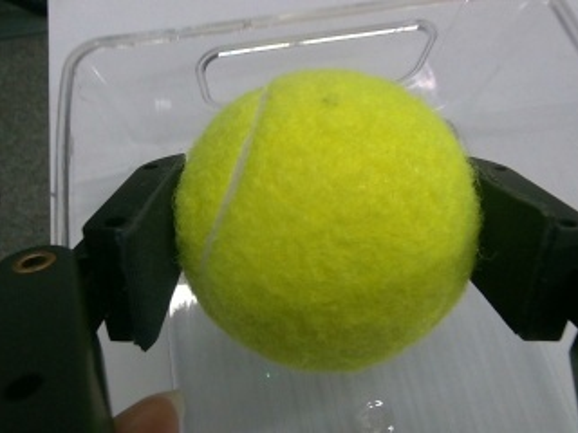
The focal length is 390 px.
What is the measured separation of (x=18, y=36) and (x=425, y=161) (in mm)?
1276

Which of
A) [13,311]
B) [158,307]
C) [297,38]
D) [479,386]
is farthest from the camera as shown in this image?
[479,386]

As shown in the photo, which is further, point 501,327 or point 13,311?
point 501,327

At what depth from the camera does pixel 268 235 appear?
0.079 m

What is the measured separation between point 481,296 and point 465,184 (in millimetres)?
101

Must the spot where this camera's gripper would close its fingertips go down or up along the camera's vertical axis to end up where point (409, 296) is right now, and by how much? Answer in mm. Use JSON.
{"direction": "down", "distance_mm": 21}

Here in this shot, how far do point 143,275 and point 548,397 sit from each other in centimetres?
16.4

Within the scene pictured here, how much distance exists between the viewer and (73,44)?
21.1 centimetres

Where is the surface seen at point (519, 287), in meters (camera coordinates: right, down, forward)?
(0.049, 0.015, 0.083)

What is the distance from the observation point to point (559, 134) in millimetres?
198

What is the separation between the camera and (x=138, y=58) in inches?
4.94

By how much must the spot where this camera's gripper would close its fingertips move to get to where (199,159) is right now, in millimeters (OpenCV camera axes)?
(-27, -9, -17)

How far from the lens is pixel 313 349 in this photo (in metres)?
0.084

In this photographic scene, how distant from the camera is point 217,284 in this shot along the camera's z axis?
85mm

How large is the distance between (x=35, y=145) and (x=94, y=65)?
0.962 m

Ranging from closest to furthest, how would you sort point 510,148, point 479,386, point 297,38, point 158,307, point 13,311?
point 13,311
point 158,307
point 297,38
point 479,386
point 510,148

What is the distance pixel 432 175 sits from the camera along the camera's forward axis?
0.265 feet

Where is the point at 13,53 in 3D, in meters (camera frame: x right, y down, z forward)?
(-0.703, -0.418, 1.004)

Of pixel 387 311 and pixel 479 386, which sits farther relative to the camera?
pixel 479 386

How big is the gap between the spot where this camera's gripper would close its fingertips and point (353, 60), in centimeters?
13.1

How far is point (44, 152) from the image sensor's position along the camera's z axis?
2.991ft

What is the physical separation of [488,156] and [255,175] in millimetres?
156

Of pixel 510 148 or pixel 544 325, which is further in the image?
pixel 510 148

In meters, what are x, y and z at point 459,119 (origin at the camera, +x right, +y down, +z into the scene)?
(0.088, -0.050, 0.200)

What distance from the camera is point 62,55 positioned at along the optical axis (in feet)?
0.684

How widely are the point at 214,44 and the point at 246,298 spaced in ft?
0.276

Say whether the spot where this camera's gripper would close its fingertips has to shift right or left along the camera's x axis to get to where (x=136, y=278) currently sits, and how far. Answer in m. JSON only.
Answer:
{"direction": "left", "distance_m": 0.036}
